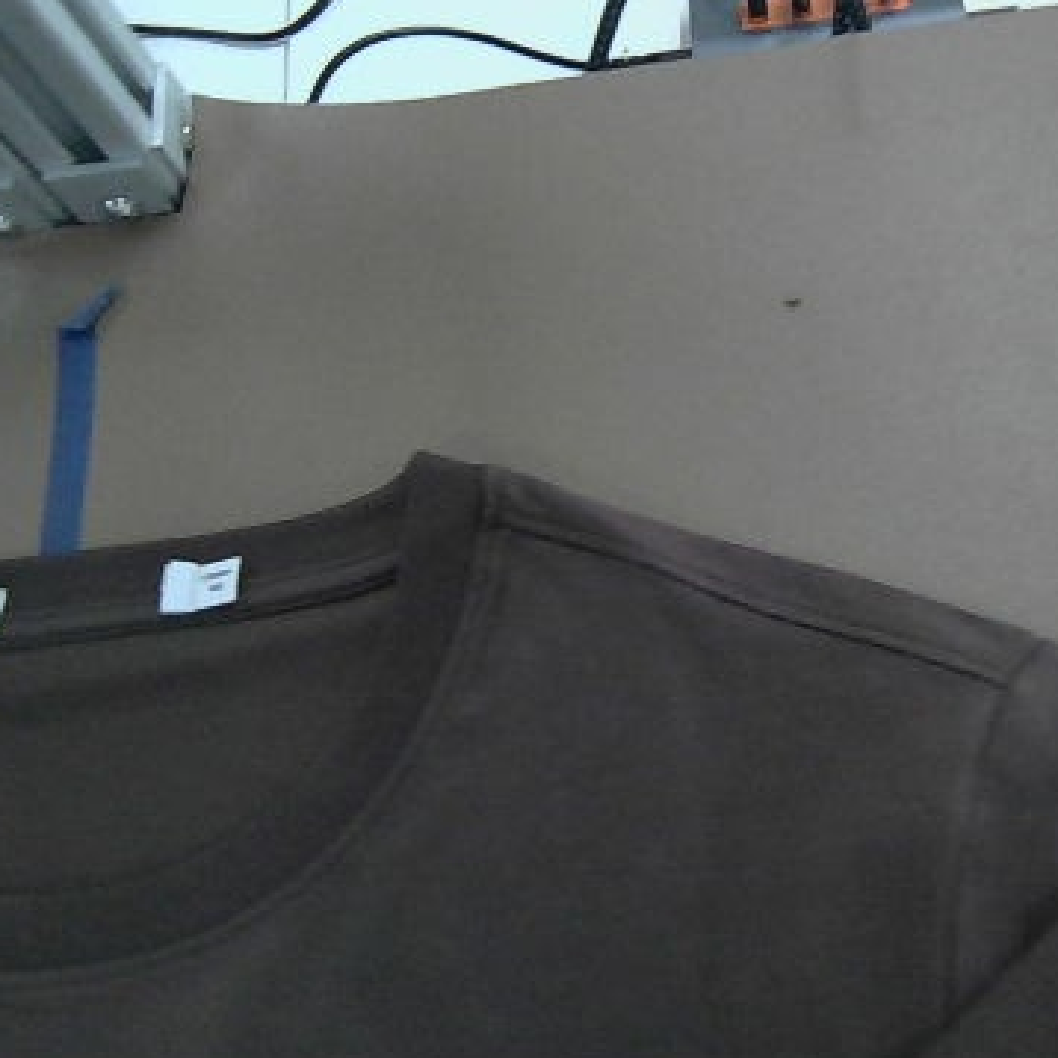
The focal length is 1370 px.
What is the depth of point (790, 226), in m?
0.353
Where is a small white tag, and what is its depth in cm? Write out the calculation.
Position in the image: (187, 586)
Opposite edges: (159, 587), (236, 583)
Apparent size = √((236 − 159)² + (587 − 583)²) = 77 px
Real size ≈ 1.9 cm
Distance = focal length × real size / apparent size = 1370 × 1.9 / 77 = 33.8 cm
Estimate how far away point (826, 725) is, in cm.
30.5
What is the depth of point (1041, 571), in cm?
31.4
